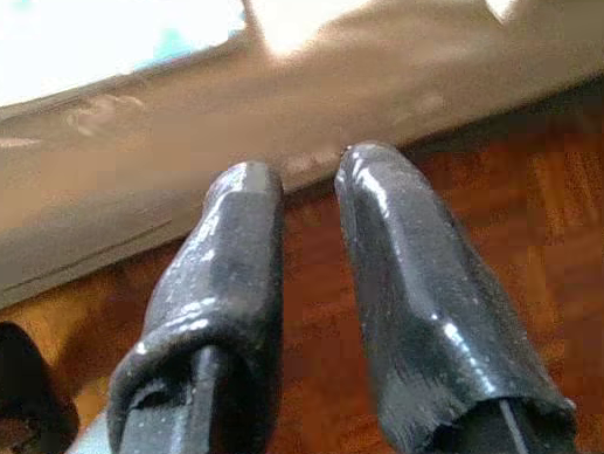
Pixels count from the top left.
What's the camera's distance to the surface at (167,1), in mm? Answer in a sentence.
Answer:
Seen from the camera, the surface at (167,1) lies at a depth of 234 mm.
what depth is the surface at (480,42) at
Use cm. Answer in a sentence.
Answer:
The depth of the surface at (480,42) is 28.7 cm.
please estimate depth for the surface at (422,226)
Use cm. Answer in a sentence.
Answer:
Along the camera's viewing axis, the surface at (422,226) is 6.6 cm out.
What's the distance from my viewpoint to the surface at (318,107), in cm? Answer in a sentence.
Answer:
Along the camera's viewing axis, the surface at (318,107) is 29.1 cm out.
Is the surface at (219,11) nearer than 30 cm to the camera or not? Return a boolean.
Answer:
True
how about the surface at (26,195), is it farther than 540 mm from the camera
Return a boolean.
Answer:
False
